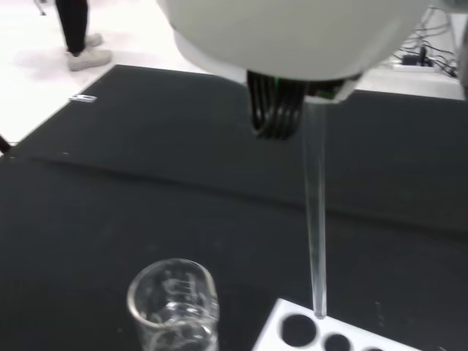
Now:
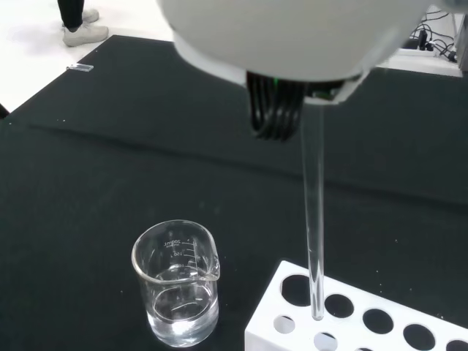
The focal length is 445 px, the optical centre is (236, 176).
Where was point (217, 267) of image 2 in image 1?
[216, 307]
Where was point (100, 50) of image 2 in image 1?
[103, 80]
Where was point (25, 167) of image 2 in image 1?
[27, 201]
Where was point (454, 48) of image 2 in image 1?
[455, 64]
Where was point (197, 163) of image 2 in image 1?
[196, 194]
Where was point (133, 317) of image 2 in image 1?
out of view
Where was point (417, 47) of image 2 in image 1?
[417, 63]
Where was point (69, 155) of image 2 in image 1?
[70, 188]
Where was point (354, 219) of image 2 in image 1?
[354, 250]
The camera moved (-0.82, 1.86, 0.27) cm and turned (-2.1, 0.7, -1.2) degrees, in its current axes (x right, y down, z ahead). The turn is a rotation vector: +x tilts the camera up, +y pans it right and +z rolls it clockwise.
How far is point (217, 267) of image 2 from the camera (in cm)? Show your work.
Match in image 1: (216, 307)
Lens distortion: small
Corrected for the turn = (216, 307) rotated by (2.1, -0.7, 1.2) degrees = (208, 289)
Disparity in y = 289 − 267 = 22 px
Pixels from centre = 289 − 176 = 113 px
Depth = (focal length × move down − pixels from centre × move ahead) / disparity = (445 × 1.86 − 113 × 0.27) / 22 = (827.7 − 30.51) / 22 = 797.19 / 22 = 36.2 cm
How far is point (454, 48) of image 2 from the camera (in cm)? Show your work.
Match in image 1: (455, 64)
Lens distortion: small
Corrected for the turn = (455, 64) rotated by (2.1, -0.7, 1.2) degrees = (453, 52)
Disparity in y = 52 − 48 = 4 px, too small to triangulate
Estimated depth ≈ 272.6 cm
